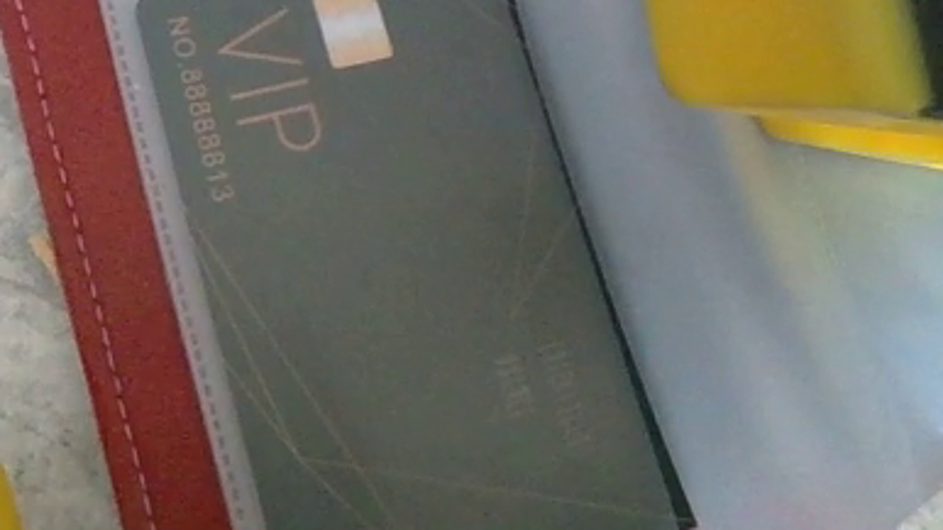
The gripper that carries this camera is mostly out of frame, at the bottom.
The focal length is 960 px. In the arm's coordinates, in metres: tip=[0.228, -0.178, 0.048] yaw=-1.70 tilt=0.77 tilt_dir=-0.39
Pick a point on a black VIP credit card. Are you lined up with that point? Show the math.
Black VIP credit card: at (455, 455)
Where the gripper would land if lowered straight down: (433, 498)
Gap right in the image ≈ 0.002 m
Gap up in the image ≈ 0.005 m
Image right, in the arm's axes = (cos(yaw), sin(yaw)) = (cos(-1.70), sin(-1.70)) = (-0.129, -0.992)
Image up, in the arm's axes = (-sin(yaw), cos(yaw)) = (0.992, -0.129)
Move = gap right × image right + gap up × image up = 0.002 × (-0.129, -0.992) + 0.005 × (0.992, -0.129) = (0.005, -0.003) m
New position = tip + move = (0.228, -0.178) + (0.005, -0.003) = (0.233, -0.181) m
Length of the move = √(0.005² + (-0.003)²) = 0.006 m
Lined up (within 0.02 m)? 0.006 < 0.02, so yes
